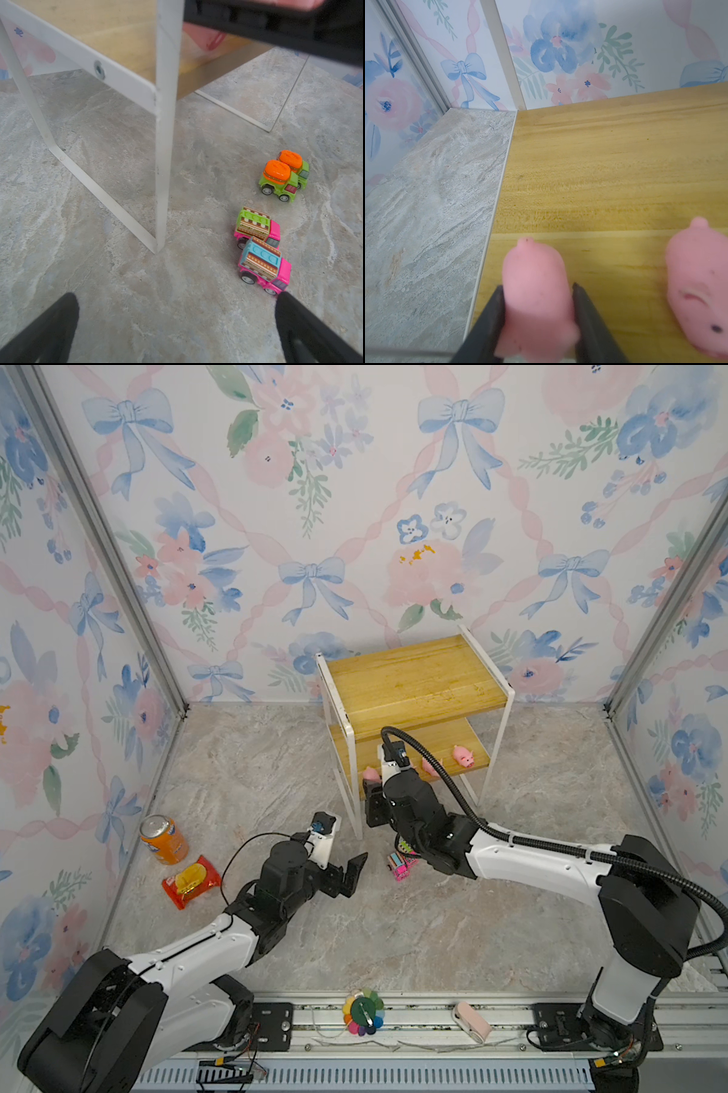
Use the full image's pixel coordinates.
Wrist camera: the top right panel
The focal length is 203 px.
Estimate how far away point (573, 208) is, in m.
0.138
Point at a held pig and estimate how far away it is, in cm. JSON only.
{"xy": [532, 267], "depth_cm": 8.4}
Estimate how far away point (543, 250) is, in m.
0.089
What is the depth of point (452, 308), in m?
0.273
